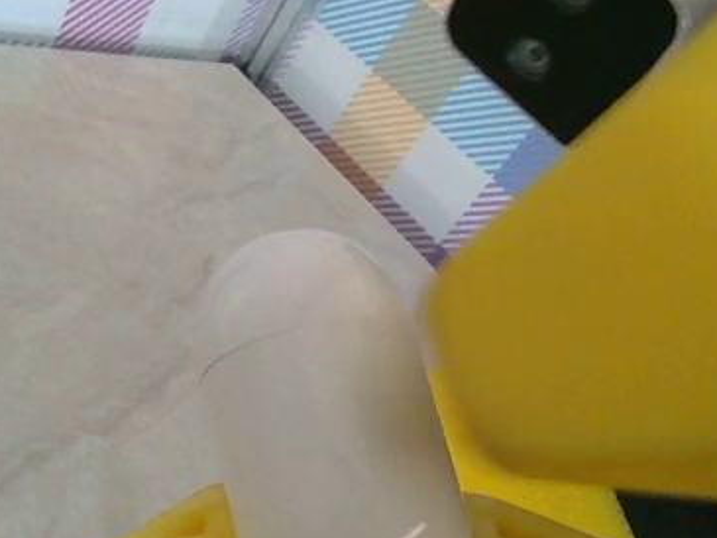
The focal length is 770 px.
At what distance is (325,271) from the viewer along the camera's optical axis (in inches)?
2.67

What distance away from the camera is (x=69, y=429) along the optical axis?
1.210 feet

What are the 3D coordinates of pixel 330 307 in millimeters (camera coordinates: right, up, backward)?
(-2, -3, -66)

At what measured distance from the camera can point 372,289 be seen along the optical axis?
0.226 ft

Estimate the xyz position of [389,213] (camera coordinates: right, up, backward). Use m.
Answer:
(0.034, 0.060, -0.821)

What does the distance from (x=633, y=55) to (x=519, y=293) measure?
103mm

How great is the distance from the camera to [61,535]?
12.88 inches

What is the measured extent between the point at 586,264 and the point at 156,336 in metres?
0.421

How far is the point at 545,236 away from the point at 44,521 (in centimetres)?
33.1

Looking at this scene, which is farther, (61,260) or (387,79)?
(387,79)

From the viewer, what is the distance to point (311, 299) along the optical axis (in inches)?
2.60

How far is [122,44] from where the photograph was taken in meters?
0.713

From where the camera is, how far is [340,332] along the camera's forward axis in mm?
65

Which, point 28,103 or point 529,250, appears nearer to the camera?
point 529,250

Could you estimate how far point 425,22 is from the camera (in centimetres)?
76.5

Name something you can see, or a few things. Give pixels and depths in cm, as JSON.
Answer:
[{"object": "white charging case", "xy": [327, 444], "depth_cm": 6.3}]

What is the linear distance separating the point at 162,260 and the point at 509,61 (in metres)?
0.379

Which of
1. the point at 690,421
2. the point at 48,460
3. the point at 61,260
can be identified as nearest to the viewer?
the point at 690,421
